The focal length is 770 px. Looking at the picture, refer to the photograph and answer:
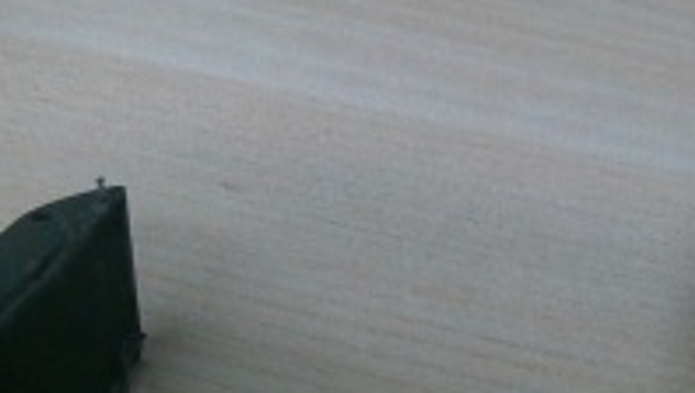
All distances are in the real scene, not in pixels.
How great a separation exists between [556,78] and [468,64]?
0.56 inches

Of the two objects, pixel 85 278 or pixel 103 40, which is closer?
pixel 85 278

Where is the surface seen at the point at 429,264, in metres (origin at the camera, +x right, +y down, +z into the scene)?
(0.012, 0.010, 0.107)

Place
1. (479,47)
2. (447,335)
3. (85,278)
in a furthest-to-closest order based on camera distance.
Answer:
(479,47) → (447,335) → (85,278)

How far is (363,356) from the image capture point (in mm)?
102

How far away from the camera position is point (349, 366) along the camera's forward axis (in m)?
0.10

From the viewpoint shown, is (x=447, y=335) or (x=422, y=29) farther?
(x=422, y=29)

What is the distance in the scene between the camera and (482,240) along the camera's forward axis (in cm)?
10.8

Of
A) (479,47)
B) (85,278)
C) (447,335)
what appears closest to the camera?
(85,278)

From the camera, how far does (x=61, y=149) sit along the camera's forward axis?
0.12 meters

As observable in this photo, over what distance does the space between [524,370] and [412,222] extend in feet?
0.09

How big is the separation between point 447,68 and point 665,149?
0.04 m

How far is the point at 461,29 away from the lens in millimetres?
126

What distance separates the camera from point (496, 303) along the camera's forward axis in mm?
104

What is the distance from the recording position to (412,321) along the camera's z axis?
10.4cm

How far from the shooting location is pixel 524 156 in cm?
11.4

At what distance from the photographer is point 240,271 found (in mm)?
108

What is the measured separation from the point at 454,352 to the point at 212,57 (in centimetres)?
6.1

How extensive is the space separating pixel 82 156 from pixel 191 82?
0.02m

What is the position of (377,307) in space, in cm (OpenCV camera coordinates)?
(0.4, 1.5, 10.5)

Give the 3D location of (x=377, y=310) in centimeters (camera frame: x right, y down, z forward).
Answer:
(0.4, 1.6, 10.5)
